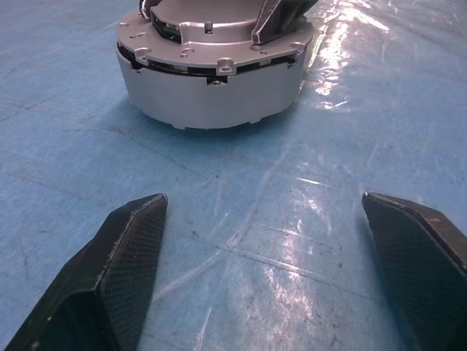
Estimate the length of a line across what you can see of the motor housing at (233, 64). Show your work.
Actual size ≈ 8.0 cm
Edge pixels: (120, 64), (303, 64)
Size in the image = 303 − 120 = 183 px
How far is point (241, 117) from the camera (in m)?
0.127
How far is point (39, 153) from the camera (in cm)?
13.4
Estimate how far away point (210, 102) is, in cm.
11.8
